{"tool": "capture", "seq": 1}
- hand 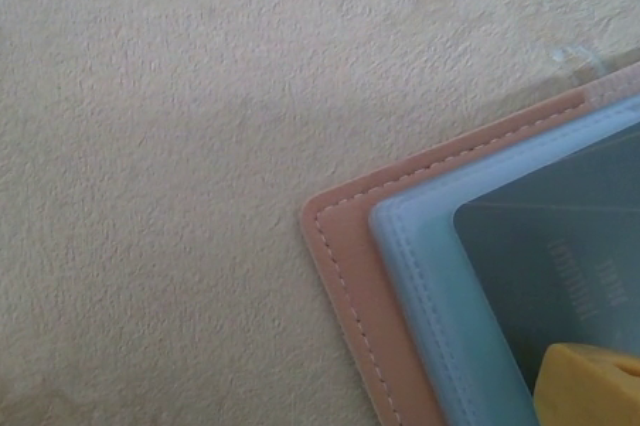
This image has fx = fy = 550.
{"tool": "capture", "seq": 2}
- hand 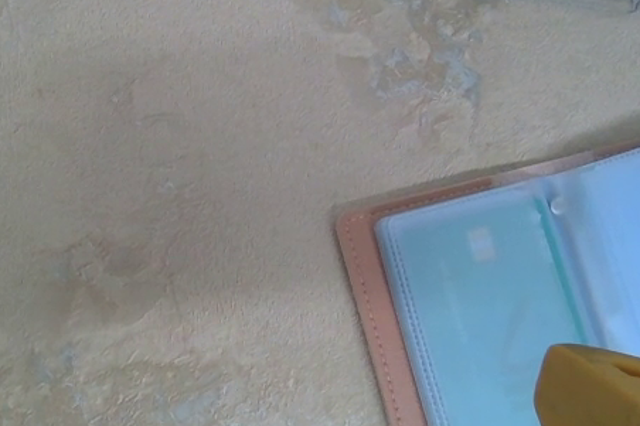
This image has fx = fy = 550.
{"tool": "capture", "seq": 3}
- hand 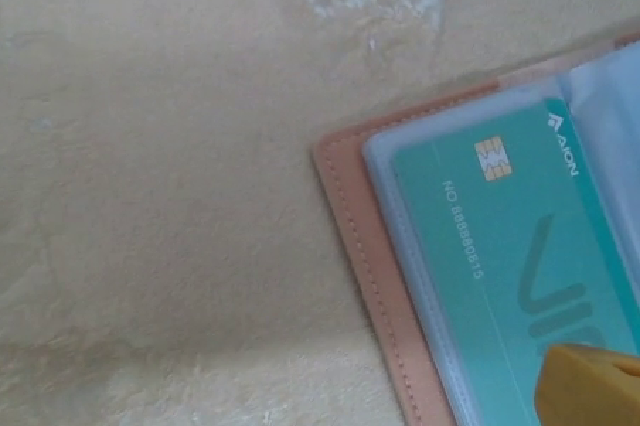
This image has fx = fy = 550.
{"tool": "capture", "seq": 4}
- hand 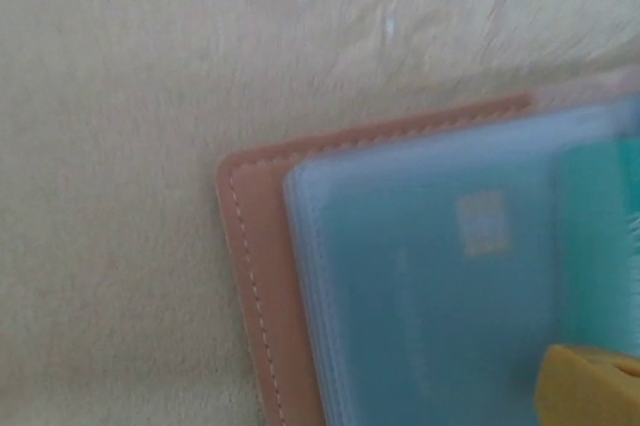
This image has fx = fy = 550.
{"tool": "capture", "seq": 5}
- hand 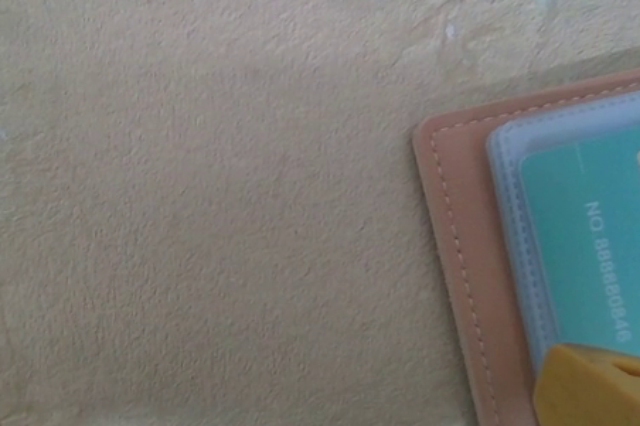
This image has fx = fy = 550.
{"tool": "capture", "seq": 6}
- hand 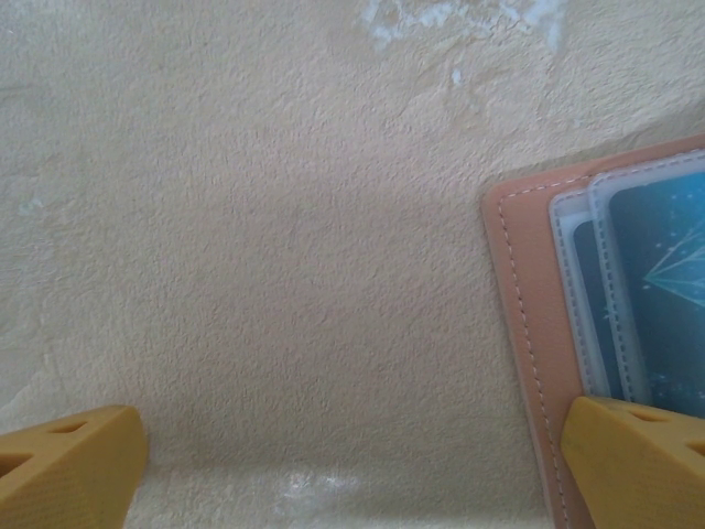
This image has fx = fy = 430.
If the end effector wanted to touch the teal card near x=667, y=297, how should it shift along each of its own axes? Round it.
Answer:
right: 6 centimetres; up: 3 centimetres; forward: 0 centimetres
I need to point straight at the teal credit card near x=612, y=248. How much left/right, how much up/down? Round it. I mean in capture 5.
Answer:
right: 7 centimetres; up: 1 centimetre
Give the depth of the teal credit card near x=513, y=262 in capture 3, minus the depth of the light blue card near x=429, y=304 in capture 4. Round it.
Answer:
4 centimetres
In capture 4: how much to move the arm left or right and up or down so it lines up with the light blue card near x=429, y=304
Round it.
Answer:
right: 3 centimetres; up: 0 centimetres
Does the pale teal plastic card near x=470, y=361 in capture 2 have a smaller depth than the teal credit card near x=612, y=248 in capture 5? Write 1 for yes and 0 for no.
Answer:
0
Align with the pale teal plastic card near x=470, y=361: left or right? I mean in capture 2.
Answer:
right
